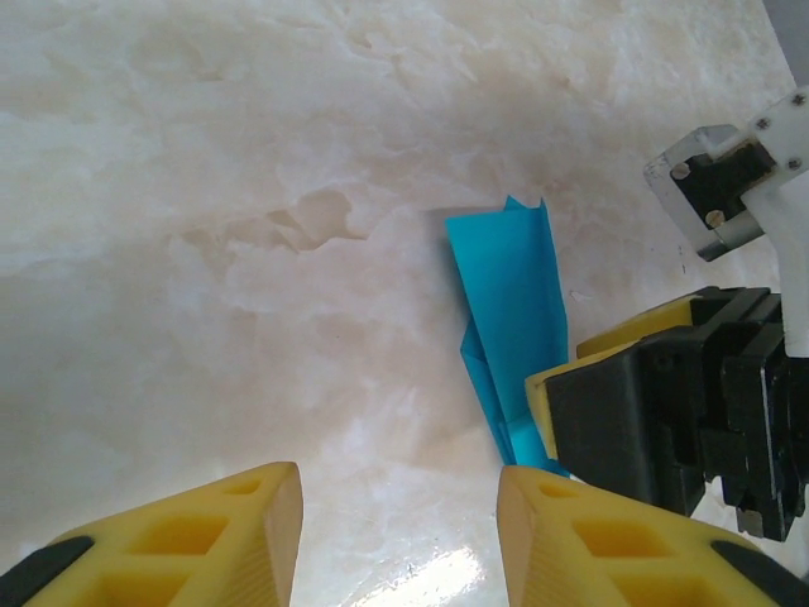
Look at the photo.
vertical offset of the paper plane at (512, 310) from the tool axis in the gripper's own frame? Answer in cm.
Move 4.2cm down.

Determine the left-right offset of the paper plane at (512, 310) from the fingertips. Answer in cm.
5.8cm right, roughly.

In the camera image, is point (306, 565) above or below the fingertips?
In the camera image, point (306, 565) is below the fingertips.

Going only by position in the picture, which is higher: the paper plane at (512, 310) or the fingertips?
The paper plane at (512, 310) is higher in the picture.

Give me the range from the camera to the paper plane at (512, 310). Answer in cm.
25.7cm, roughly.

